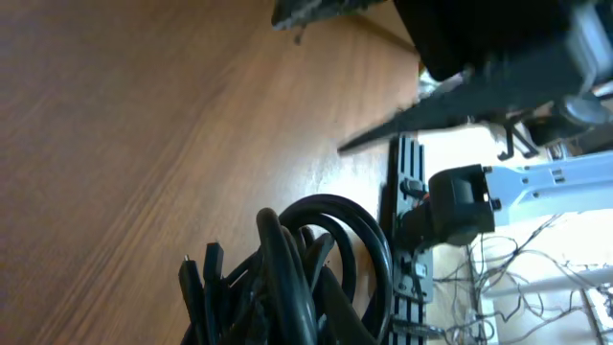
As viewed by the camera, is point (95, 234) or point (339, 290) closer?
point (339, 290)

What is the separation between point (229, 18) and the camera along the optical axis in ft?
1.91

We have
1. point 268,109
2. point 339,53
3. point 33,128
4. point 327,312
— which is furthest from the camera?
point 339,53

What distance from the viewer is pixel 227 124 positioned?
47.1 centimetres

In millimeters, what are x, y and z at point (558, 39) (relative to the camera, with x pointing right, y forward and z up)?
(83, 101, 44)

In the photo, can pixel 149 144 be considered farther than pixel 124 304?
Yes

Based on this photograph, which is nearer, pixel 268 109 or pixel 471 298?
pixel 268 109

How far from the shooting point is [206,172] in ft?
1.38

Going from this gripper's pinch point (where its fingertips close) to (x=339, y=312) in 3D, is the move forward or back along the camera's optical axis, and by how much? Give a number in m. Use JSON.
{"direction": "back", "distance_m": 0.030}

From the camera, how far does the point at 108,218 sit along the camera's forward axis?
348mm

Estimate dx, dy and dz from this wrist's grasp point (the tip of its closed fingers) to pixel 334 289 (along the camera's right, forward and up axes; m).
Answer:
(0.008, -0.019, 0.005)

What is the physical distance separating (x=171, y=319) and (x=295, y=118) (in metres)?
0.34

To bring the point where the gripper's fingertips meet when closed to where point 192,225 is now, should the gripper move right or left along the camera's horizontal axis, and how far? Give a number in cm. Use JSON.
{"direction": "left", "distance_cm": 14.0}

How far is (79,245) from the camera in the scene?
12.82 inches

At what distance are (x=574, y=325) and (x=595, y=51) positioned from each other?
5.874ft

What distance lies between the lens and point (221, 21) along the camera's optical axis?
57.0cm

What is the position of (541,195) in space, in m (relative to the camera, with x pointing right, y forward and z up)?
(0.256, 0.337, -0.024)

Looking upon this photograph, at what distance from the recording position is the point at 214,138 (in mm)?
450

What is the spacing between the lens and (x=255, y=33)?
59.2 centimetres

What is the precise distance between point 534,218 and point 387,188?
8.91 inches

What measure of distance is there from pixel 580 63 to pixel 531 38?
0.061ft

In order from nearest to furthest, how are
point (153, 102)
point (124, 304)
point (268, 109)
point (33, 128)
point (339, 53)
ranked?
point (124, 304) → point (33, 128) → point (153, 102) → point (268, 109) → point (339, 53)

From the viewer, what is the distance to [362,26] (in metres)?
0.76

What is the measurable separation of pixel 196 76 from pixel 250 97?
8.9cm

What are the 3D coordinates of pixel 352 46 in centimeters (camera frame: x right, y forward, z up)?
(10.4, 70.3, 28.7)

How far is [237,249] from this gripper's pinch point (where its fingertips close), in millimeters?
313

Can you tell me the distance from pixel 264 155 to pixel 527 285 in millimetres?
1538
